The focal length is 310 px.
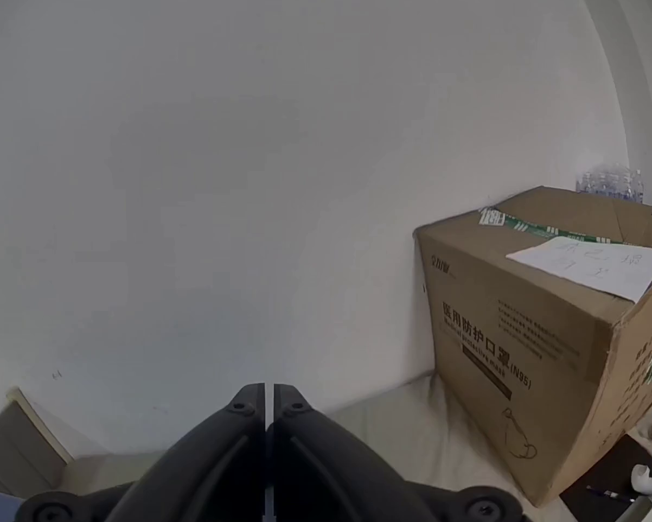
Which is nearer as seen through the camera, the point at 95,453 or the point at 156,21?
the point at 156,21

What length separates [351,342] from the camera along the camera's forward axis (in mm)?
880

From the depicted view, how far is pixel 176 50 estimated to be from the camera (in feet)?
1.889

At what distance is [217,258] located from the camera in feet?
2.418

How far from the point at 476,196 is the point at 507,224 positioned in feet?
0.517

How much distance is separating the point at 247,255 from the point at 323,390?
48.2cm

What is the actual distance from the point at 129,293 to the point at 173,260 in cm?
16.6

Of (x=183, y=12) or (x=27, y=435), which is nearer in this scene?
(x=183, y=12)

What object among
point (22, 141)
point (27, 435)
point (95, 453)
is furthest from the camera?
point (95, 453)

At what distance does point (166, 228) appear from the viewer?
0.689m

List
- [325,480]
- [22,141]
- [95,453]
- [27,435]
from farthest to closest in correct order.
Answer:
1. [95,453]
2. [27,435]
3. [22,141]
4. [325,480]

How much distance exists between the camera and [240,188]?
0.704 m

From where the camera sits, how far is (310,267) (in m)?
0.795

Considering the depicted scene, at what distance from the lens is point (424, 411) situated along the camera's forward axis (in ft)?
2.724

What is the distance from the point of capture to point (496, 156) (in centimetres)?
80.6

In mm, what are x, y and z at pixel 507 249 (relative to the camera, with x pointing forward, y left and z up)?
(588, -386, 23)

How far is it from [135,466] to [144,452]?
74 mm

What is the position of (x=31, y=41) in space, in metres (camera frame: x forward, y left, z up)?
(0.438, 0.802, 0.657)

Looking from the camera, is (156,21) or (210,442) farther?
(156,21)

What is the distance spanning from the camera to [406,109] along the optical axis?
28.73 inches

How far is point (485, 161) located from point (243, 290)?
0.770 meters

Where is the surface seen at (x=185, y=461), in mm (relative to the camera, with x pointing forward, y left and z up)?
(58, 31, -49)

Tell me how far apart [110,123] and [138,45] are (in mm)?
221
